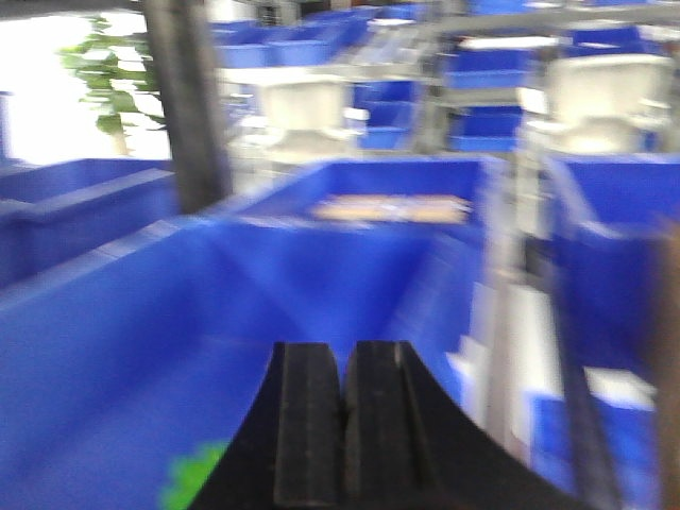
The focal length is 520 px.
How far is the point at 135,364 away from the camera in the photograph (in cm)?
53.3

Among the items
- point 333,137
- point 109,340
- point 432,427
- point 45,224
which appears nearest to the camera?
point 432,427

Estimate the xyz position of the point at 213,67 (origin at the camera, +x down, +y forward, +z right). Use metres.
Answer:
(-0.274, 0.816, -0.199)

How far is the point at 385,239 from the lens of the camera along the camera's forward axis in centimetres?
55.5

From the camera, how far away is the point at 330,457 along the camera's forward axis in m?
0.080

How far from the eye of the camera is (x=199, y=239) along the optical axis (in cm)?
61.0

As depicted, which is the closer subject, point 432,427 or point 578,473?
point 432,427

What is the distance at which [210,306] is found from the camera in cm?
63.9

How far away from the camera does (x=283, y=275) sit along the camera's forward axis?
23.91 inches

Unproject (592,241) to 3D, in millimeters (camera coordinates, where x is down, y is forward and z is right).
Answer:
(-1, 528, 253)

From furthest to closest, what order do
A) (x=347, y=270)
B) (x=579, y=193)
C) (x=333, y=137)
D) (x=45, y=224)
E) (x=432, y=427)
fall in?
1. (x=333, y=137)
2. (x=579, y=193)
3. (x=45, y=224)
4. (x=347, y=270)
5. (x=432, y=427)

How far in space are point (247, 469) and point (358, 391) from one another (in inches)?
1.03

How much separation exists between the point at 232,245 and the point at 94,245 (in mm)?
278

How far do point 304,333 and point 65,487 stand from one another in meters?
0.281

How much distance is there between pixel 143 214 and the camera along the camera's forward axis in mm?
866

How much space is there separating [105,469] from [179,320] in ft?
0.598

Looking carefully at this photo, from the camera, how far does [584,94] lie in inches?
85.60

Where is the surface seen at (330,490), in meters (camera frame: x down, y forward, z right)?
(0.035, 0.074, -0.001)

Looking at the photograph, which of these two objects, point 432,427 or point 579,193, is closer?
point 432,427

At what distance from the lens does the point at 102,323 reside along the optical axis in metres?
0.489

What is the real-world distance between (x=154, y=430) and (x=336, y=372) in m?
0.448

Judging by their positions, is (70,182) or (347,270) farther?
(70,182)

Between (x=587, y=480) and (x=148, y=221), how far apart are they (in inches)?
28.59
